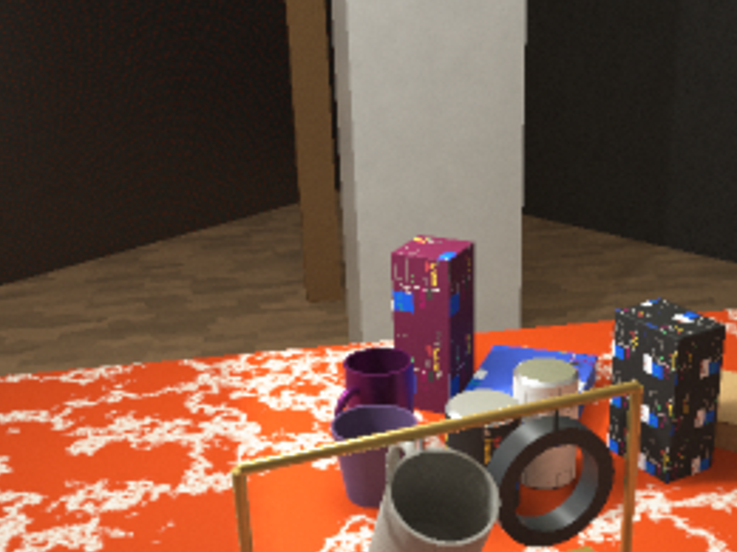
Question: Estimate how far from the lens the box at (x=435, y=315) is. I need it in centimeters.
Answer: 120.3 cm

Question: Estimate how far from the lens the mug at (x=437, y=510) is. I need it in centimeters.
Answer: 82.2 cm

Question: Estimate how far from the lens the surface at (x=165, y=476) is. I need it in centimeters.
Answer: 113.3 cm

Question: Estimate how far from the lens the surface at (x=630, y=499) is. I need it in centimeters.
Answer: 84.4 cm

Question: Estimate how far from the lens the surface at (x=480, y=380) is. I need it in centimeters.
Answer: 125.5 cm

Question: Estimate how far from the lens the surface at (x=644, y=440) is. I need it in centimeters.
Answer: 108.9 cm

